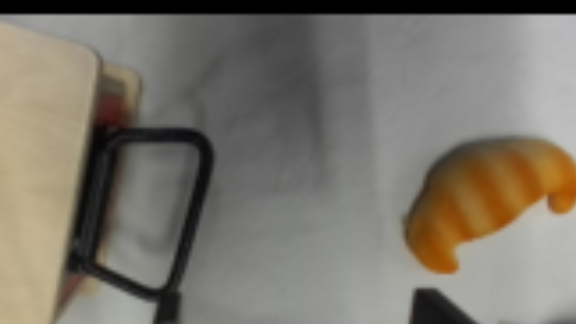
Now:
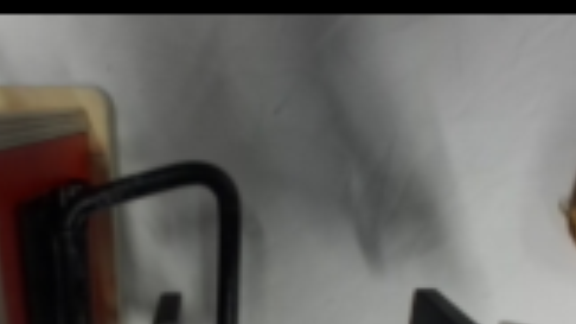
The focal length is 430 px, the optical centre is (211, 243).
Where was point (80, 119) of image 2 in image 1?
[121, 88]
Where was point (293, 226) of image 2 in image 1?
[240, 194]
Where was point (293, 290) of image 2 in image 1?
[231, 238]
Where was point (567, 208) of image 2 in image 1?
[404, 220]
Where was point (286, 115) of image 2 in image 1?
[252, 121]
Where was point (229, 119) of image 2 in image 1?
[216, 114]
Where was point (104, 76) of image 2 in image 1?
[142, 65]
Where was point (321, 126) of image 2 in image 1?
[272, 134]
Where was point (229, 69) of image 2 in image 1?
[223, 83]
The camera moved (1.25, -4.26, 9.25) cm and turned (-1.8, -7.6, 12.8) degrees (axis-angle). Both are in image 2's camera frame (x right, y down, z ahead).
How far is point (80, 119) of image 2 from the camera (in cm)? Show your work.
In image 1: (121, 88)
Lens distortion: small
Without the rotation = (121, 88) rotated by (1.8, 7.6, -12.8) degrees = (145, 94)
Shift in x = 145 - 80 = 65 px
Pixels from centre = 145 - 211 = -66 px
Depth = (focal length * move right - pixels from centre * move ahead) / shift = (430 * 1.25 - (-66) * 9.25) / 65 = (537.5 - (-610.5)) / 65 = 1148 / 65 = 17.7 cm
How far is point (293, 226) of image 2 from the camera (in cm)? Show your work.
In image 1: (240, 194)
Lens distortion: small
Without the rotation = (240, 194) rotated by (1.8, 7.6, -12.8) degrees = (284, 168)
Shift in y = 168 - 226 = -58 px
Pixels from centre = 168 - 243 = -75 px
Depth = (focal length * move down - pixels from centre * move ahead) / shift = (430 * (-4.26) - (-75) * 9.25) / (-58) = (-1831.8 - (-693.75)) / (-58) = -1138.05 / (-58) = 19.6 cm
